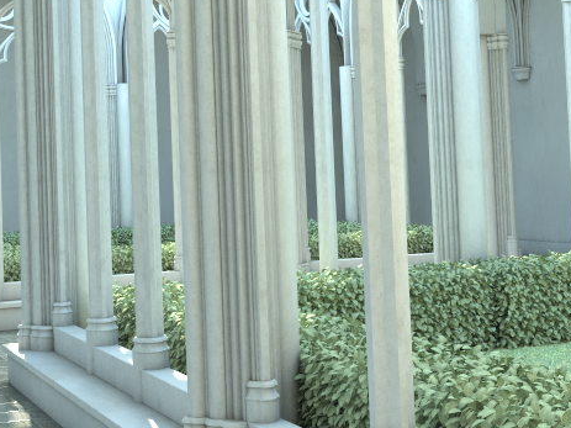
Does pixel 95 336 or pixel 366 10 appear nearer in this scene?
pixel 366 10

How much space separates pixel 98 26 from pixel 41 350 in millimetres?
3193

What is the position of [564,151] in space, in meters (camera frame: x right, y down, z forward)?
(5.75, -1.32, 22.99)

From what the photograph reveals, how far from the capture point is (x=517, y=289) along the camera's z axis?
11.3 m

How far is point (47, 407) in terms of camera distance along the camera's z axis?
9099 millimetres

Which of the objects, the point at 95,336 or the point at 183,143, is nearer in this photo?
the point at 183,143

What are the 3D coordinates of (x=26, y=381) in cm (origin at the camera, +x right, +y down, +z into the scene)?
(-233, 150, 985)

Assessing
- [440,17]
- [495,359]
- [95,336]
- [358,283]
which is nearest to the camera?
[495,359]

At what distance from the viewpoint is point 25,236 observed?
1026 cm

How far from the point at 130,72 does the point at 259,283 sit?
240 centimetres

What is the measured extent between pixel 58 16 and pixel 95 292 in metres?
2.83

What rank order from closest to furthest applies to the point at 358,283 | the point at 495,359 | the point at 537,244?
the point at 495,359 < the point at 358,283 < the point at 537,244

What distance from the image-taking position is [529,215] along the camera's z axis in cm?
2416

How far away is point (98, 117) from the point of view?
346 inches

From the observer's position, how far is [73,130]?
10.3 metres

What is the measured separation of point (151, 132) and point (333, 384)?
2.62 metres

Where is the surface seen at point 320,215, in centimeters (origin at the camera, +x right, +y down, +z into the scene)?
(36, 1, 1161)

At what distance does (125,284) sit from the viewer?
1541 cm

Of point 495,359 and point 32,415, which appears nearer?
point 495,359

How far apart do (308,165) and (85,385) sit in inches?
890

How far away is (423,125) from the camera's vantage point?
27.8m

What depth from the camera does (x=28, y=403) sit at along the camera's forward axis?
376 inches

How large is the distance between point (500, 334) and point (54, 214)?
4.66 meters
